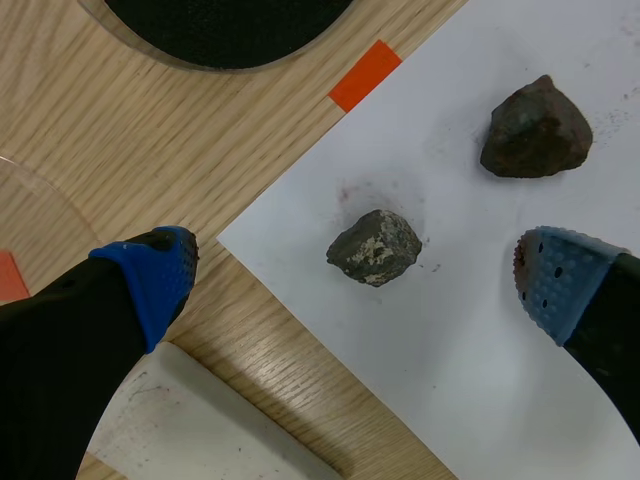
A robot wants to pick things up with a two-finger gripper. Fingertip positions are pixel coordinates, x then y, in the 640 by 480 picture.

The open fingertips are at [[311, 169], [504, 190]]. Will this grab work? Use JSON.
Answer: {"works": false, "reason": "slips"}

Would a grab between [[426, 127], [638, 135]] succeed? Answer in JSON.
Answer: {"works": true}

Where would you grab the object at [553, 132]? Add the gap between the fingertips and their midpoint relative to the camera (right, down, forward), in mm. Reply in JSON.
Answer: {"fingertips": [[497, 215], [569, 28]], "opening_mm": 50, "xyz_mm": [56, -32, 105]}

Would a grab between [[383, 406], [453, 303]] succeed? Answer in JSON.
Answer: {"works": false, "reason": "misses"}

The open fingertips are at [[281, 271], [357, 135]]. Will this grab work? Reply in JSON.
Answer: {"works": false, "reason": "slips"}

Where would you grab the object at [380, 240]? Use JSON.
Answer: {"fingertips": [[295, 253], [458, 236]]}

